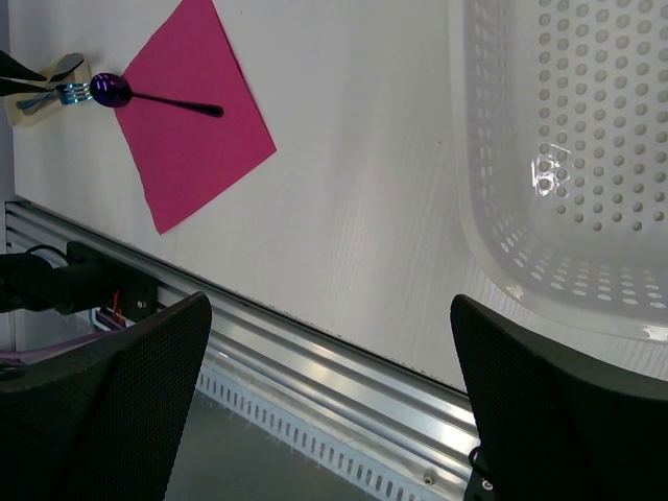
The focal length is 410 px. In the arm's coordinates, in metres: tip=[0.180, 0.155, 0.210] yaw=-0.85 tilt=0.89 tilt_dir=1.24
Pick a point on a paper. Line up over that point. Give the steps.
Paper: pixel (191, 156)
Going straight down, the gripper lands at: (466, 244)
Offset right in the image ≈ -0.302 m
Offset up in the image ≈ 0.079 m
Image right, in the arm's axes = (cos(yaw), sin(yaw)) = (cos(-0.85), sin(-0.85)) = (0.660, -0.751)
Image up, in the arm's axes = (-sin(yaw), cos(yaw)) = (0.751, 0.660)
Move = offset right · image right + offset up · image up = -0.302 · (0.660, -0.751) + 0.079 · (0.751, 0.660) = (-0.140, 0.279) m
New position = tip + move = (0.180, 0.155) + (-0.140, 0.279) = (0.040, 0.434) m
Distance to move = √((-0.140)² + 0.279²) = 0.312 m
Lined up already (within 0.02 m)? 0.312 ≥ 0.02, so no
